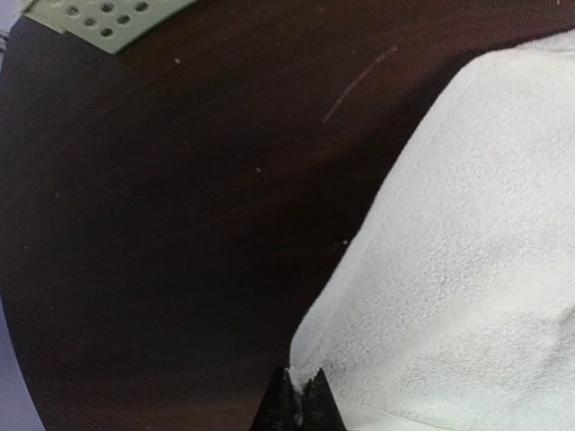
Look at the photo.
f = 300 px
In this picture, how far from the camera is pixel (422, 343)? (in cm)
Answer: About 11.0 cm.
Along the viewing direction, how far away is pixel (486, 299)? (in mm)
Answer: About 108 mm.
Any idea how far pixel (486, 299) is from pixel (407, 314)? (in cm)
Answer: About 3.6 cm.
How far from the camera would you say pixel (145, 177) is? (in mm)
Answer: About 154 mm.
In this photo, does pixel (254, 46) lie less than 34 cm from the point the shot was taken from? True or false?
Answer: True.
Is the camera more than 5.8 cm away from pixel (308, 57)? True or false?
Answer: True.
